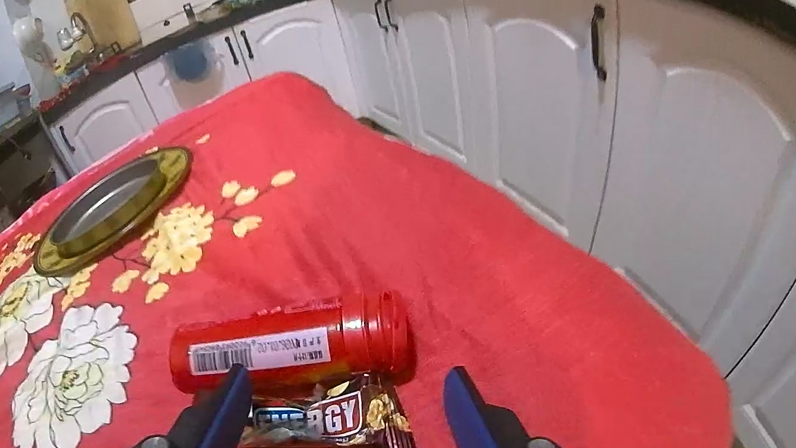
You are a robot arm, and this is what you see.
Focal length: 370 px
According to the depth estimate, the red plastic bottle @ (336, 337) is 13 centimeters from the camera.
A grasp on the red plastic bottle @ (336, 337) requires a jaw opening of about 3 centimeters.
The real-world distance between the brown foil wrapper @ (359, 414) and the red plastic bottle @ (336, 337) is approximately 3 centimeters.
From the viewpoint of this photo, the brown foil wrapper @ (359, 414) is 12 centimeters away.
